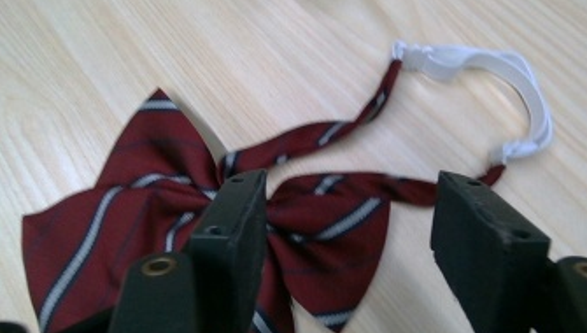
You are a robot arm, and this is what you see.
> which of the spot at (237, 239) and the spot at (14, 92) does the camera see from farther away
the spot at (14, 92)
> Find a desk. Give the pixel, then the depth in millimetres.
(74, 65), 199 millimetres
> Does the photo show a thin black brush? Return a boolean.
false
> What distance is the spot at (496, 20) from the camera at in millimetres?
roughly 196 millimetres
